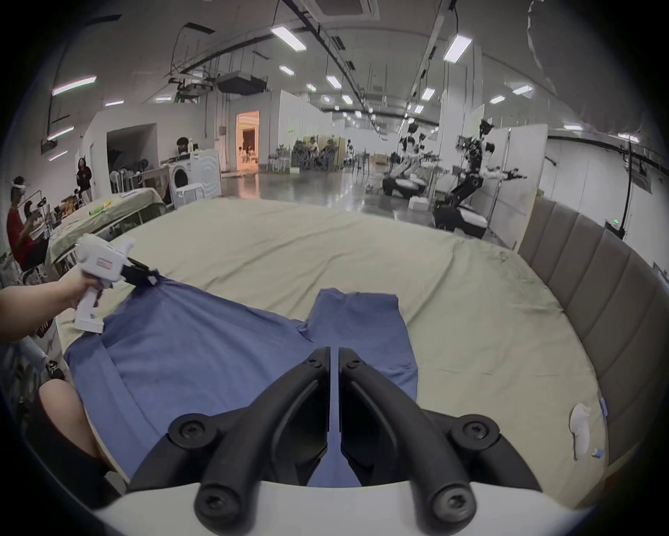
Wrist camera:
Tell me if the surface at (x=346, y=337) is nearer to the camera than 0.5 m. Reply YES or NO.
YES.

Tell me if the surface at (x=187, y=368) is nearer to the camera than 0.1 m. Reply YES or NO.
NO.

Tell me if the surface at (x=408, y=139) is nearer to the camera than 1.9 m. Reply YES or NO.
NO.

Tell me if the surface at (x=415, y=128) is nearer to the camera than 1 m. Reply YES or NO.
NO.

